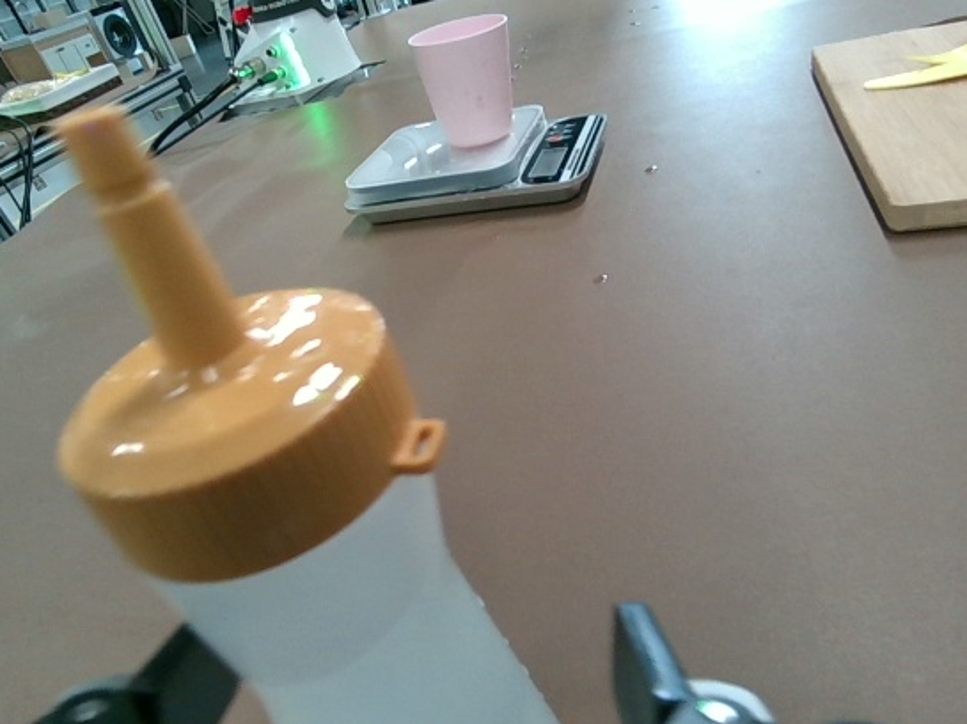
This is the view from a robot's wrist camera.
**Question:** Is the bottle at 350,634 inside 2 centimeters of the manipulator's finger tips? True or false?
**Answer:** False.

